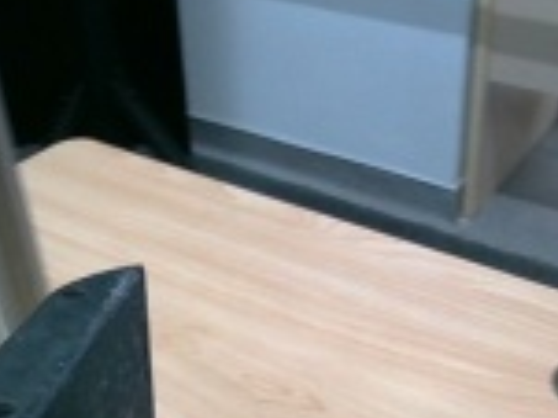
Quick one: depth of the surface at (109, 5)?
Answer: 1.62 m from the camera.
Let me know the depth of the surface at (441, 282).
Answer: Looks like 0.58 m.
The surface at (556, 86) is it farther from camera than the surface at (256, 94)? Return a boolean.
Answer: False
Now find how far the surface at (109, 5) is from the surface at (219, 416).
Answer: Looks like 1.28 m.
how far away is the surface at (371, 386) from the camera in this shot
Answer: It's roughly 0.49 m from the lens.
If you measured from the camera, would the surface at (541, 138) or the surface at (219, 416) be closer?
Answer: The surface at (219, 416) is the nearer one.
